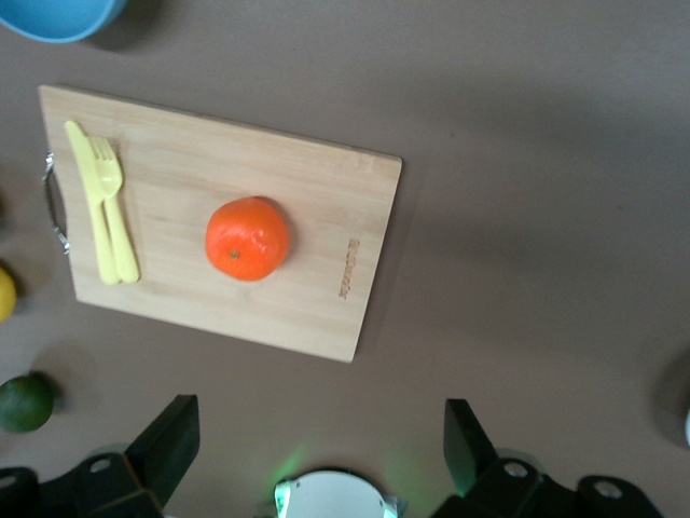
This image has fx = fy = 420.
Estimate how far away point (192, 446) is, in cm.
14.8
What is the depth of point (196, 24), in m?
0.34
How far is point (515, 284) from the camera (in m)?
0.43
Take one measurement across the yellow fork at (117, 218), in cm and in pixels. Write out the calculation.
Physical size ≈ 15.3 cm
Opposite edges: (101, 137), (131, 281)
Size in pixels = √((131 - 101)² + (281 - 137)²) = 147 px
